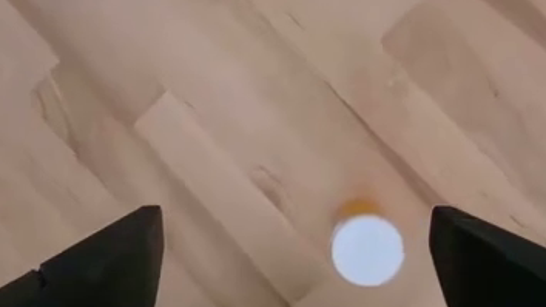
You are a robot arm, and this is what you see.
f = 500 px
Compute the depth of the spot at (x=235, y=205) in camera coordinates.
39.2 cm
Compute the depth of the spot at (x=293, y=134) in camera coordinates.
38.0 cm
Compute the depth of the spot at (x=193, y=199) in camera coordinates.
39.5 cm
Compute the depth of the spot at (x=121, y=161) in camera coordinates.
39.8 cm
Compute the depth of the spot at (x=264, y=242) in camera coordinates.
39.3 cm
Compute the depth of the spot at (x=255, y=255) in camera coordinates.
39.5 cm
